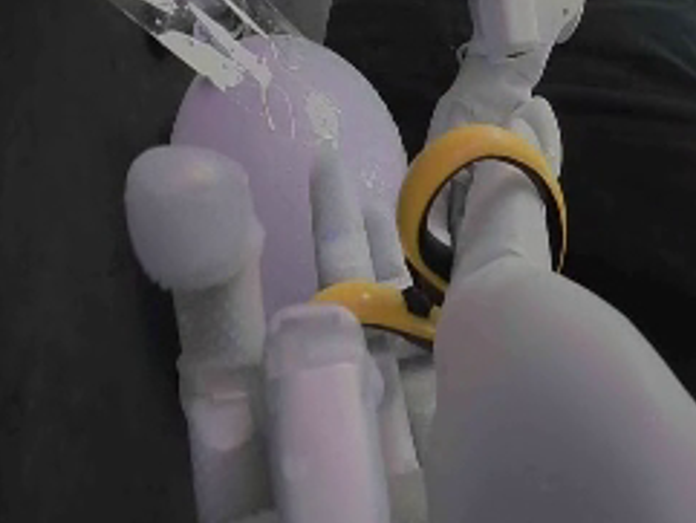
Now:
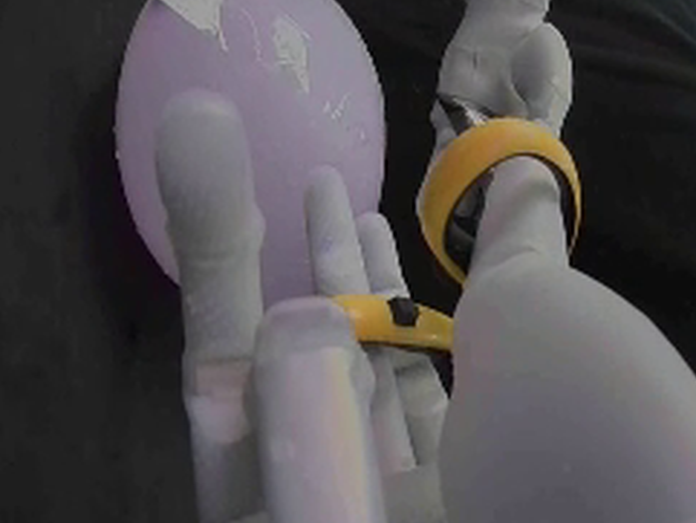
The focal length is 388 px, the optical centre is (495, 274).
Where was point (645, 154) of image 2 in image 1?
[656, 191]
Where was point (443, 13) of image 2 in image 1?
[454, 65]
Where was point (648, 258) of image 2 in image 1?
[663, 294]
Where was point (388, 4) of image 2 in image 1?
[401, 59]
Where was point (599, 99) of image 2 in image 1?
[609, 141]
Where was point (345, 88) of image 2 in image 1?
[376, 157]
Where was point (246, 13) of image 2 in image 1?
[288, 93]
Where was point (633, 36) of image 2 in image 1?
[640, 75]
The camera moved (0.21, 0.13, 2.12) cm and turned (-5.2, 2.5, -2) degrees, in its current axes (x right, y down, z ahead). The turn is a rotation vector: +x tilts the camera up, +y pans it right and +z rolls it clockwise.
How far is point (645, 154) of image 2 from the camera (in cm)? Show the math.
Same point in image 1: (656, 191)
Lens distortion: too large to triangulate
Depth by eye: about 104.1 cm
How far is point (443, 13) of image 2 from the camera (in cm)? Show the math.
Same point in image 1: (454, 65)
Lens distortion: too large to triangulate
Depth by eye: about 100.8 cm
